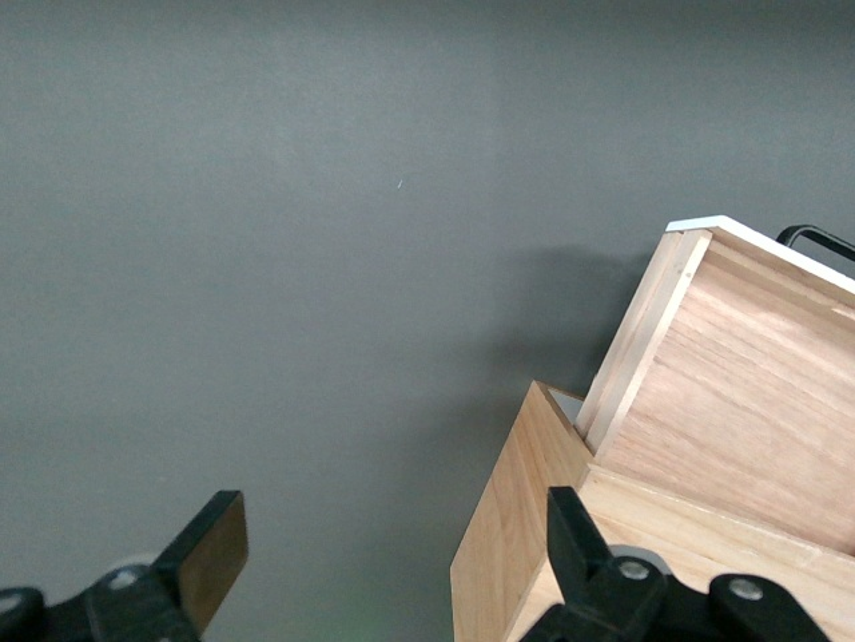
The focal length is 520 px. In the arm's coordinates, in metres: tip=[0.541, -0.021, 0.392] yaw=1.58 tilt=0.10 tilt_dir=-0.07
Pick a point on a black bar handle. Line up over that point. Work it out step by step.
Black bar handle: pixel (830, 241)
Spot straight below the gripper: (424, 315)
Error right in the picture ≈ 0.335 m
Error up in the picture ≈ 0.076 m
Picture right, in the arm's axes = (cos(yaw), sin(yaw)) = (cos(1.58), sin(1.58)) = (-0.009, 1.000)
Picture up, in the arm's axes = (-sin(yaw), cos(yaw)) = (-1.000, -0.009)
Move = error right × picture right + error up × picture up = 0.335 × (-0.009, 1.000) + 0.076 × (-1.000, -0.009) = (-0.079, 0.334) m
New position = tip + move = (0.541, -0.021) + (-0.079, 0.334) = (0.462, 0.313) m
Distance to move = √((-0.079)² + 0.334²) = 0.343 m
Lined up before the move (within 0.02 m)? 0.343 ≥ 0.02, so no
